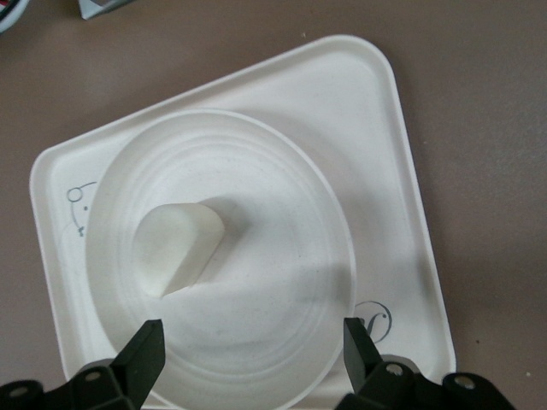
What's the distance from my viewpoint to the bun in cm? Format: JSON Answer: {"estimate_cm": 19.4}
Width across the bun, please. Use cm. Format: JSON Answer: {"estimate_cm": 4.9}
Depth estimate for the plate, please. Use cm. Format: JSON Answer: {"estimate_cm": 22.9}
